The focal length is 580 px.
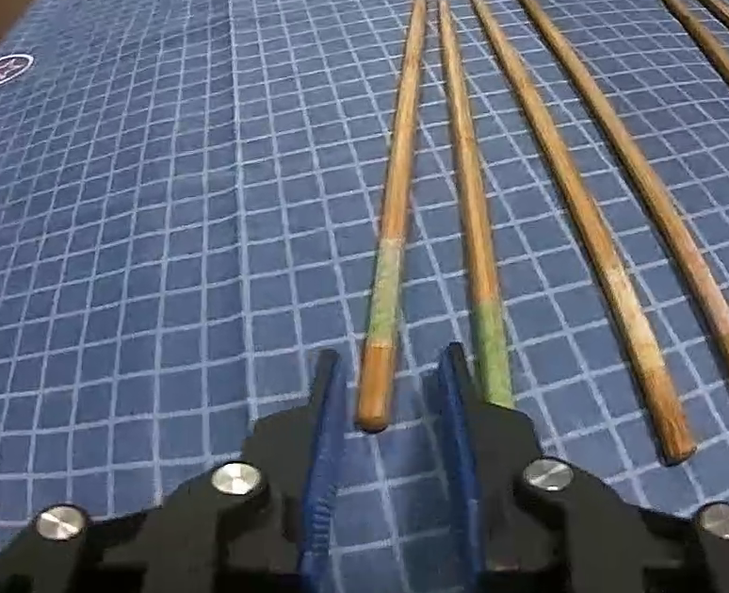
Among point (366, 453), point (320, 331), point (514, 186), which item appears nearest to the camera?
point (366, 453)

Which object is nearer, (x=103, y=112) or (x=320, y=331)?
(x=320, y=331)

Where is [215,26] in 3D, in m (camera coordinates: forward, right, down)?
(0.264, -0.078, -0.135)

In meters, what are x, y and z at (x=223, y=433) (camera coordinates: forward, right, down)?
(0.131, -0.033, 0.032)

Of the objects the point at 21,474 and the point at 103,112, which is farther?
the point at 103,112

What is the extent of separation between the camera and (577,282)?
0.14 m

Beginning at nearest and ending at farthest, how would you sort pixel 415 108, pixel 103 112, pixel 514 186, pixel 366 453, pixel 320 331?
pixel 366 453, pixel 320 331, pixel 514 186, pixel 415 108, pixel 103 112

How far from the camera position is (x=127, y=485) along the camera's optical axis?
124mm

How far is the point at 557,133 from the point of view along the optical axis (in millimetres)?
173

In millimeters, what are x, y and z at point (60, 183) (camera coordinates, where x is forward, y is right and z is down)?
(201, -119, -41)

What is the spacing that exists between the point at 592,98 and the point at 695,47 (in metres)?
0.08

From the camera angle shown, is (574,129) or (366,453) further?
(574,129)

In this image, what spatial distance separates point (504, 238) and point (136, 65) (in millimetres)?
203

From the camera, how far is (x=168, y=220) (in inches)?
7.02

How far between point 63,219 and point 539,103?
17.3 centimetres

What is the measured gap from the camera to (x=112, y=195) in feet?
0.62

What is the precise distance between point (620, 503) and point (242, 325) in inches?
4.15

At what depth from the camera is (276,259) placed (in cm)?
16.1

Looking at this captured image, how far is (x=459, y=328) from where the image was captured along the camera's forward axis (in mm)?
140

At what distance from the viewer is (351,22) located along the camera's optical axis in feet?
0.81

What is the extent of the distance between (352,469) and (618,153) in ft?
0.41

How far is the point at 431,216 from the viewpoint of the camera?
16.4 cm

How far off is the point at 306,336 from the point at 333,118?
91 millimetres
